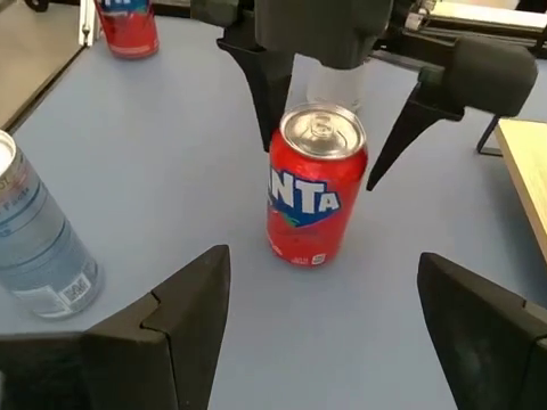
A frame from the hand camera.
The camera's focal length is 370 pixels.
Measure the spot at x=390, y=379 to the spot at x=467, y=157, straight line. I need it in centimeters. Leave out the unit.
26.9
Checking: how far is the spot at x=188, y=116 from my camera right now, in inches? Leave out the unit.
16.9
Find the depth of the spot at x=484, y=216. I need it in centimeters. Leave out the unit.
35.0
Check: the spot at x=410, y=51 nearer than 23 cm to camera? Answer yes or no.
yes
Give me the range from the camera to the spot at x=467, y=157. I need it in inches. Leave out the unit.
15.9
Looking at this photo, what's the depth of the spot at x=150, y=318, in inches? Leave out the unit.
2.6
